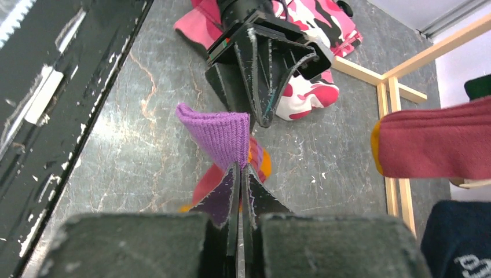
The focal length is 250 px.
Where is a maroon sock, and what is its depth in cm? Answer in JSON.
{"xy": [433, 141], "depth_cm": 23.1}
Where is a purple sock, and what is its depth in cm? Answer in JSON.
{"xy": [219, 130], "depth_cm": 14.4}
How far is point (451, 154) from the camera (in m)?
0.22
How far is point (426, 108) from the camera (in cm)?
61.2
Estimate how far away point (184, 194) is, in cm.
32.7
